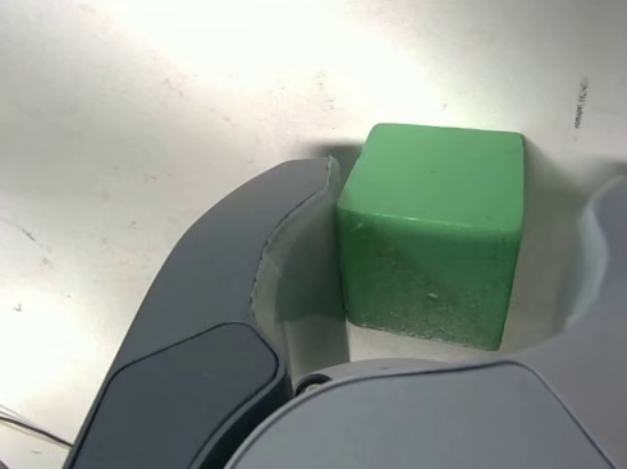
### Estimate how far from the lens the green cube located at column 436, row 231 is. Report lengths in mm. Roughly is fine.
103 mm

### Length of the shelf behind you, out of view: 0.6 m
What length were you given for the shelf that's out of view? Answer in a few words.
0.6 m

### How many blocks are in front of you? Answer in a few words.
Just one block.

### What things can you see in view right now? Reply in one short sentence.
I can see a green cube, my grey gripper fingers, a pale scuffed surface and a bit of thin dark cable.

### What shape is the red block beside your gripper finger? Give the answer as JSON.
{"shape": "cube", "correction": "the block is green, not red"}

